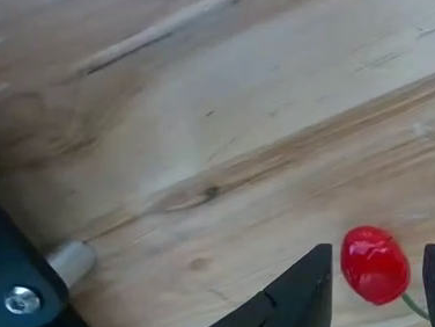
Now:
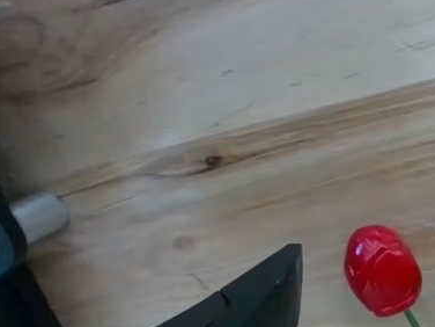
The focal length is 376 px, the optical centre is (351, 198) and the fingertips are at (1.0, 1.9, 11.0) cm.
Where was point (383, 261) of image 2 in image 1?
[372, 259]
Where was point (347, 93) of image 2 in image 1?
[320, 114]
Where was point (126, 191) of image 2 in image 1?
[142, 228]
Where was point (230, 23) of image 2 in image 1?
[206, 69]
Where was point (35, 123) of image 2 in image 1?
[50, 184]
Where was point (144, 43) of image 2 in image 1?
[132, 99]
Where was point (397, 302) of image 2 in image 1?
[390, 291]
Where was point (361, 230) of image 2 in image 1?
[351, 232]
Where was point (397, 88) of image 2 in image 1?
[364, 103]
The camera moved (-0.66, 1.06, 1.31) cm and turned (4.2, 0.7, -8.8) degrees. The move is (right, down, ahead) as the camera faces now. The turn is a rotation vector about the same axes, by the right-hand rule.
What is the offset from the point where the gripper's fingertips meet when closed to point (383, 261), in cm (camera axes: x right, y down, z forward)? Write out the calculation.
Same point in image 1: (372, 259)
Lens distortion: small
Corrected for the turn = (372, 259) rotated by (-4.2, -0.7, 8.8) degrees = (356, 290)
Disparity in y = 290 - 261 = 29 px
Pixels from centre = 290 - 198 = 92 px
Depth = (focal length × move down - pixels from centre × move ahead) / disparity = (376 × 1.06 - 92 × 1.31) / 29 = (398.56 - 120.52) / 29 = 278.04 / 29 = 9.6 cm
Right of the camera = (x - centre x) × depth / focal length = (383 - 351) × 9.6 / 376 = 0.8 cm
Down from the camera = (y - centre y) × depth / focal length = (261 - 198) × 9.6 / 376 = 1.6 cm
Offset = (right, down, depth) - fingertips = (0.8, 1.6, 9.6) - (1.0, 1.9, 11.0) = (-0.2, -0.3, -1.4) cm
Is that point where the fingertips would close? yes
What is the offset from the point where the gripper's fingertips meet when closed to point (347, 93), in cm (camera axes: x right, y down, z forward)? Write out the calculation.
Same point in image 1: (320, 114)
Lens distortion: small
Corrected for the turn = (320, 114) rotated by (-4.2, -0.7, 8.8) degrees = (327, 138)
Disparity in y = 138 - 93 = 45 px
Pixels from centre = 138 - 198 = -60 px
Depth = (focal length × move down - pixels from centre × move ahead) / disparity = (376 × 1.06 - (-60) × 1.31) / 45 = (398.56 - (-78.6)) / 45 = 477.16 / 45 = 10.6 cm
Right of the camera = (x - centre x) × depth / focal length = (347 - 351) × 10.6 / 376 = -0.1 cm
Down from the camera = (y - centre y) × depth / focal length = (93 - 198) × 10.6 / 376 = -3.0 cm
Offset = (right, down, depth) - fingertips = (-0.1, -3.0, 10.6) - (1.0, 1.9, 11.0) = (-1.1, -4.9, -0.4) cm
Is that point where the fingertips would close? no
